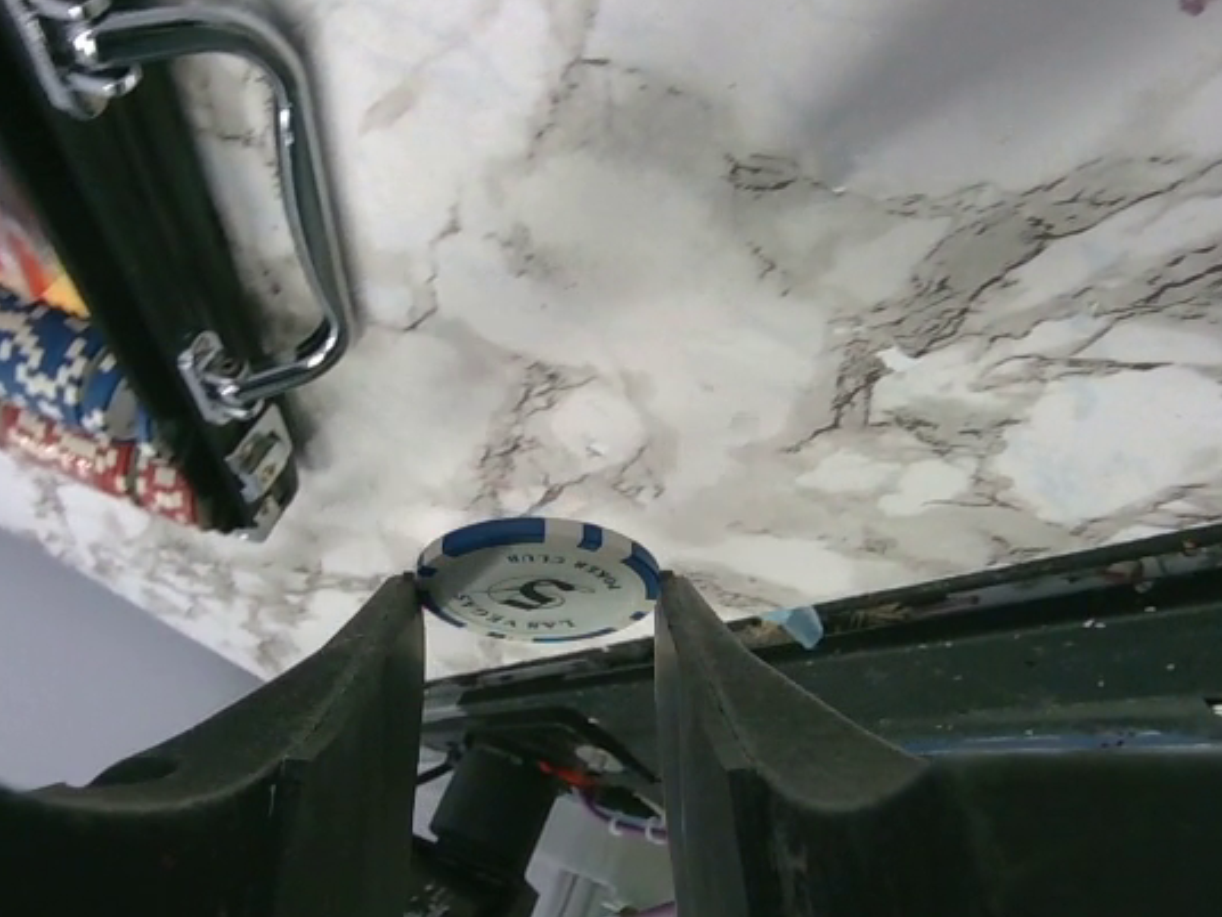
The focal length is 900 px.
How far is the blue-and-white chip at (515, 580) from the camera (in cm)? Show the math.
Actual size ≈ 3.8 cm
Opposite edges: (418, 580), (657, 580)
Apparent size = 657 − 418 = 239 px
Depth = focal length × actual size / apparent size = 900 × 3.8 / 239 = 14.3 cm
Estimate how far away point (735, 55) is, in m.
0.147
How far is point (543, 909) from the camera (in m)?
0.822
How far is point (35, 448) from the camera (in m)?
0.299
